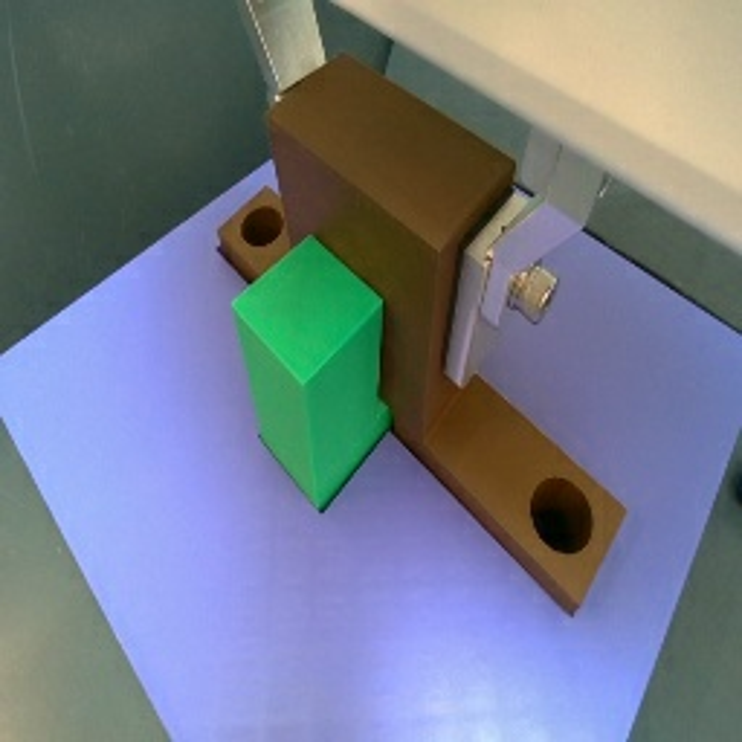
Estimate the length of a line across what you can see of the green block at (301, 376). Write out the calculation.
True size ≈ 4.0 cm
Edge pixels: (250, 388), (378, 360)
Size in the image = √((378 - 250)² + (388 - 360)²) = 131 px
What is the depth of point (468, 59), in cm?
7.5
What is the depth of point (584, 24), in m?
0.063
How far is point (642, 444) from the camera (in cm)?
16.7
